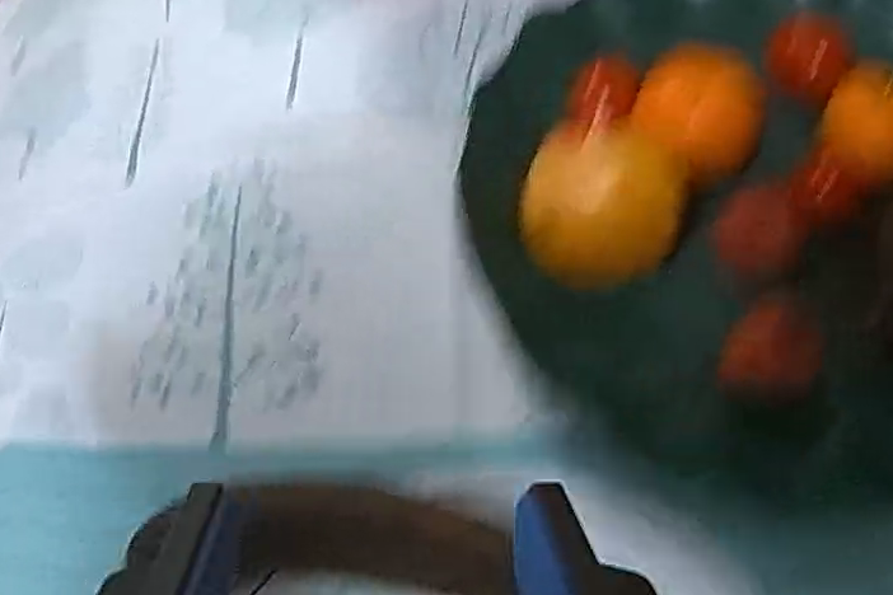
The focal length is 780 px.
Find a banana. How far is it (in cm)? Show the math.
Pixel: (373, 526)
Edge pixels: (366, 577), (377, 486)
Size in pixels = sqrt((377 - 366)^2 + (577 - 486)^2) = 92 px
Physical size ≈ 2.7 cm
Depth = focal length * physical size / size in pixels = 780 * 2.7 / 92 = 22.9 cm
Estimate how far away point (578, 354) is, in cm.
24.0
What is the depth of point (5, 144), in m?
0.40
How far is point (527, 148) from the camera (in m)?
0.28
